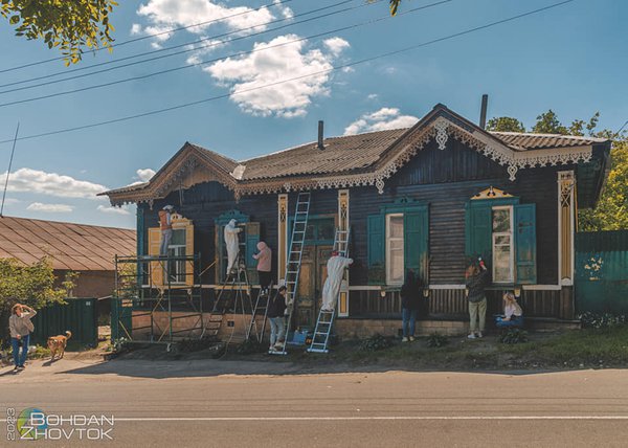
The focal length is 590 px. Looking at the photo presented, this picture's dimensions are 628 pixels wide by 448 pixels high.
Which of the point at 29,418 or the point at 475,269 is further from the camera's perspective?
the point at 475,269

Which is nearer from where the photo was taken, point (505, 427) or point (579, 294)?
point (505, 427)

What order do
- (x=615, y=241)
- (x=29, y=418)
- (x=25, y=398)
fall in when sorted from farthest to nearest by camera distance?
1. (x=615, y=241)
2. (x=25, y=398)
3. (x=29, y=418)

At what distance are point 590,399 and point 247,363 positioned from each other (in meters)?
8.51

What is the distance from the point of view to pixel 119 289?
18.6 metres

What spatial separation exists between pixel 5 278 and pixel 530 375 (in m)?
16.0

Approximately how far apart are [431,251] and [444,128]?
3.19 meters

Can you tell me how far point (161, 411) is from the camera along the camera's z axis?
8.70 meters

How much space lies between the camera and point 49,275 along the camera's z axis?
19594 millimetres

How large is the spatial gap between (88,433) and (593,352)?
9.05 m

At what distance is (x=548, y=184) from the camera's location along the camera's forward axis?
1403 centimetres

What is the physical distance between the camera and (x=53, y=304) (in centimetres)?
2031

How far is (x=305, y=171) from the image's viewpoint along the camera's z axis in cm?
1689

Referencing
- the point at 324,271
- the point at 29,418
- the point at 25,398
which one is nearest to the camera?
the point at 29,418

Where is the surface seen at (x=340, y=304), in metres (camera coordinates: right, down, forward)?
(0.74, 2.23, 16.41)

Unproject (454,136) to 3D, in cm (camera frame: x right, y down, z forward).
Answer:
(359, -223, 1504)

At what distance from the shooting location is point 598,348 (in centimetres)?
1143

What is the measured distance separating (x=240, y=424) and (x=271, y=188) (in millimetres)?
10374

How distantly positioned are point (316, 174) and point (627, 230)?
788 cm

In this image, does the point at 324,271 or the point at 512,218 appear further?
the point at 324,271

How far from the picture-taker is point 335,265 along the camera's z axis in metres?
15.7

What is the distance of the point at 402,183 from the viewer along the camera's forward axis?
15891 mm

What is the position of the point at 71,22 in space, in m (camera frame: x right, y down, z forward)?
(-3.14, -2.61, 7.64)
